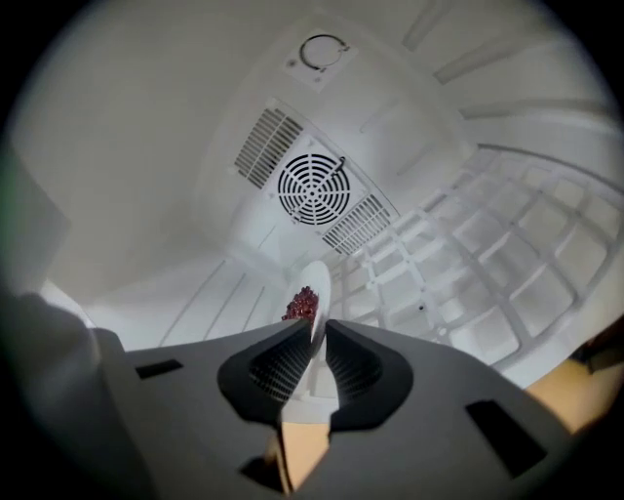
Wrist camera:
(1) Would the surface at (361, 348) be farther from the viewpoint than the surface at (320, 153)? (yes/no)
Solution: No.
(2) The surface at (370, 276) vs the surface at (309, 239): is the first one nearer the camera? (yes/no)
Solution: Yes.
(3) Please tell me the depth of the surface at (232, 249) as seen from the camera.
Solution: 21.4cm.
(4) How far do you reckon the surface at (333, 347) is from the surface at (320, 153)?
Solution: 16.4cm.
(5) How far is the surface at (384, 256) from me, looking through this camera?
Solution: 14.0cm.
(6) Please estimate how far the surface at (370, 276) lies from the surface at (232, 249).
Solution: 20.1cm.
